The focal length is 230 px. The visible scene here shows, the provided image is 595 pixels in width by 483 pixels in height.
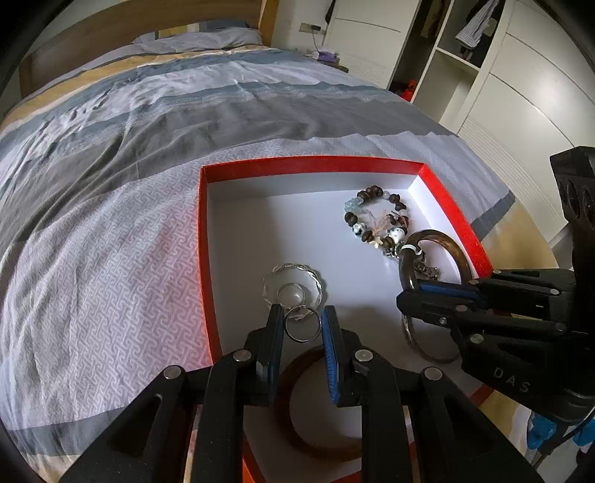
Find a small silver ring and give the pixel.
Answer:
(302,322)

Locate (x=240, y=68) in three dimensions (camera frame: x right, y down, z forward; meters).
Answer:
(-0.166, -0.499, 0.454)

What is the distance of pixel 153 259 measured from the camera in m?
0.13

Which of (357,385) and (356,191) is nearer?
(357,385)

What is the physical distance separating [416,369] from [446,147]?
0.39 meters

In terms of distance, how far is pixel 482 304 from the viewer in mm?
110

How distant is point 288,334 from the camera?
126 mm

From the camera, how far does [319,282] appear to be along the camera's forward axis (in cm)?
14.8

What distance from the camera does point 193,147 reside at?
20.3cm

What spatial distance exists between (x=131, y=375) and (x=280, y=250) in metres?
0.13

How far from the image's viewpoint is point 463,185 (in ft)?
0.86

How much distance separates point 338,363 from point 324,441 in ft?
0.22

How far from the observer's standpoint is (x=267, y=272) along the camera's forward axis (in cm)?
14.5

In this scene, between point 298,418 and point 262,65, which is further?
point 262,65

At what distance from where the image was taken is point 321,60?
3.960 feet

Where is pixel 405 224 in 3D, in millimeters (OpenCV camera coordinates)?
(90, -24, 185)

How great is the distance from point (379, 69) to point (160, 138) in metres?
1.50

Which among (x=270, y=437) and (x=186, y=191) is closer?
(x=270, y=437)
